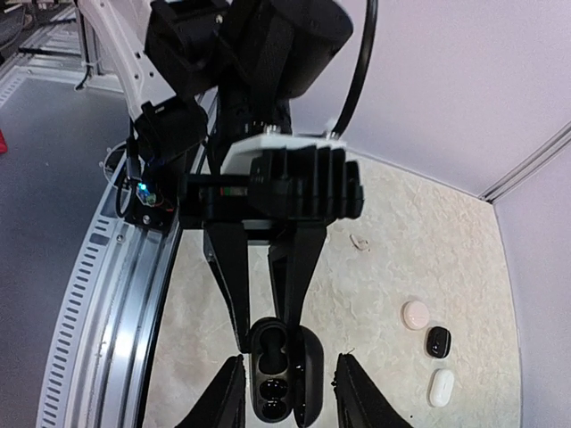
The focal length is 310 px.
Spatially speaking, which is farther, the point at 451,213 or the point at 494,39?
the point at 451,213

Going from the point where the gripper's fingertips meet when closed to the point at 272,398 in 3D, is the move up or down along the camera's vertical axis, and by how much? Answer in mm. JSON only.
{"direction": "down", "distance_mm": 52}

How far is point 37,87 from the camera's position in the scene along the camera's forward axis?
44.7 cm

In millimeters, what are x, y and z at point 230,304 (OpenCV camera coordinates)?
(-32, 52, 166)

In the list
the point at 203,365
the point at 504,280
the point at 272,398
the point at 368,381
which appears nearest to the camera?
the point at 368,381

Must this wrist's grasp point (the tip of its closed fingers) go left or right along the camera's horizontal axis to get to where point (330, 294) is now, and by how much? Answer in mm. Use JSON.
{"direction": "right", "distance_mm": 63}

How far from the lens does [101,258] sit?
14.04 inches

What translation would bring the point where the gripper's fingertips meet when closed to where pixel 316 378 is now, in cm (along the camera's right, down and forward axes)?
(1.4, 3.4, 5.0)

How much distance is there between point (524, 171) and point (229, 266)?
0.783 m

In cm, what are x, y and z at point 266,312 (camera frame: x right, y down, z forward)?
(-2.8, 13.4, 39.4)

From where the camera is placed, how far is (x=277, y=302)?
0.195 m

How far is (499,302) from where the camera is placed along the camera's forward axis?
0.529 metres

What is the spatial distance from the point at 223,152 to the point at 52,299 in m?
0.329

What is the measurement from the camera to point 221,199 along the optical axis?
0.161m

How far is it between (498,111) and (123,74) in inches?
25.94

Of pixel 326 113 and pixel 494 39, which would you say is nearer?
pixel 494 39

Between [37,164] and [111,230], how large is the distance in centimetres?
19.6

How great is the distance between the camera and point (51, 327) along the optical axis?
11.41 inches

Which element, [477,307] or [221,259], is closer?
[221,259]

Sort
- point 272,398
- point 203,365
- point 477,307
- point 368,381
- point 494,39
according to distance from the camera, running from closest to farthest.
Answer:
point 368,381 → point 272,398 → point 203,365 → point 494,39 → point 477,307

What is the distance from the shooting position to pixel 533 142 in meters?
0.540

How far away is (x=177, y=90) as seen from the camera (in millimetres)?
213

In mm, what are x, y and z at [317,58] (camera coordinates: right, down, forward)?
(17, -86, 155)

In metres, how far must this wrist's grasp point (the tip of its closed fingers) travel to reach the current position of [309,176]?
0.064

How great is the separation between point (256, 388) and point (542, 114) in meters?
0.723

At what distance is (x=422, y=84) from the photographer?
484 mm

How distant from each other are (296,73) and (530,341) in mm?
720
